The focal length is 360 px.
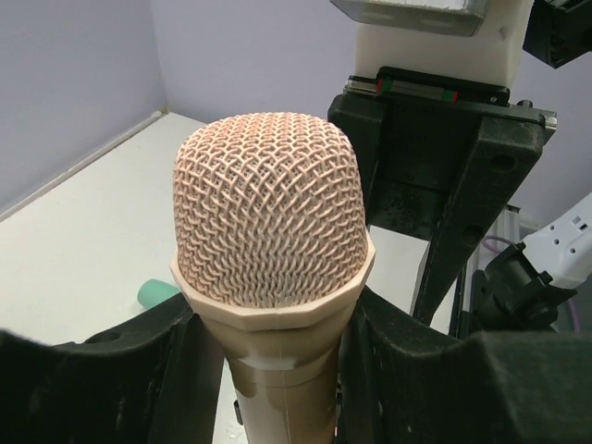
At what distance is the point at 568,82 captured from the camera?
55.8cm

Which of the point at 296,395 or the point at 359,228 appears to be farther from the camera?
the point at 296,395

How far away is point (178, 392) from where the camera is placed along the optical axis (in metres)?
0.08

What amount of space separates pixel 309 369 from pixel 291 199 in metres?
0.05

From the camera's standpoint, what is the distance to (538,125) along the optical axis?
0.12 metres

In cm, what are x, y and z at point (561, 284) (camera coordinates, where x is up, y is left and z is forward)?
(-6.5, -29.4, 40.0)

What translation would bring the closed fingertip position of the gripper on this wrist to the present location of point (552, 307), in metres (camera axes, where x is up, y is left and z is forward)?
(-0.078, -0.308, 0.275)

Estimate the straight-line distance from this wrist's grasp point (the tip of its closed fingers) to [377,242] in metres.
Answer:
0.50

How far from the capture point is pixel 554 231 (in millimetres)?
405

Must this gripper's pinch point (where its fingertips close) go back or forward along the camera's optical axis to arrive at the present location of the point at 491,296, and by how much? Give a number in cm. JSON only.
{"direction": "forward", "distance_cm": 34.8}

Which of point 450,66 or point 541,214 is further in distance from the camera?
point 541,214

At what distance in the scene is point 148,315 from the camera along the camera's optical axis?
9.1cm

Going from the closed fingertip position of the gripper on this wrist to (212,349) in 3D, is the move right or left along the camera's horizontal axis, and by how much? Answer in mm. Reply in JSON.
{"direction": "left", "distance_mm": 20}

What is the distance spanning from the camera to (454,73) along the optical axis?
13.6cm

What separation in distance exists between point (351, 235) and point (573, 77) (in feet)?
2.18

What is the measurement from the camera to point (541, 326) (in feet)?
1.45

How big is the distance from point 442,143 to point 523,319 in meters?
0.40

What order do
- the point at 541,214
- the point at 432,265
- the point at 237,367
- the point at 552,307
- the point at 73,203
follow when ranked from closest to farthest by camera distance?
the point at 237,367
the point at 432,265
the point at 552,307
the point at 73,203
the point at 541,214

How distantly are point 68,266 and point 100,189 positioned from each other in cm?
17.8

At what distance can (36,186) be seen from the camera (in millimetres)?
639

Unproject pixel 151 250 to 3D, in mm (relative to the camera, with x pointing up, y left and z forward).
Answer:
(-38, 232, 569)

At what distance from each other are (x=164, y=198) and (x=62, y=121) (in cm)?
22.9

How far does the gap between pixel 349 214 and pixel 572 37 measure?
19.5 centimetres

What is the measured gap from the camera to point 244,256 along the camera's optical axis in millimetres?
76

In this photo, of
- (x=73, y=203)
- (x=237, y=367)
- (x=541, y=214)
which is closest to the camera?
(x=237, y=367)

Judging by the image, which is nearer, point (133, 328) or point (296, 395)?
point (133, 328)

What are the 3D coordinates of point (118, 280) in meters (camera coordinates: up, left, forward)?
(-0.079, 0.262, 0.524)
